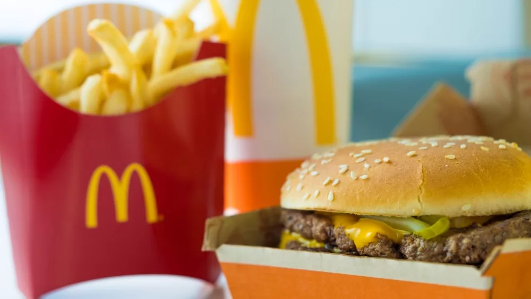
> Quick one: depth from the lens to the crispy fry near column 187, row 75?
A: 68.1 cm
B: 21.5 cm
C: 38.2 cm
C
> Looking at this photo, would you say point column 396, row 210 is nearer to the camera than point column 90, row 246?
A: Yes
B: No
A
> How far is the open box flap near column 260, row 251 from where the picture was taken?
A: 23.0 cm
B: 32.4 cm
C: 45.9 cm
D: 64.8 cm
B
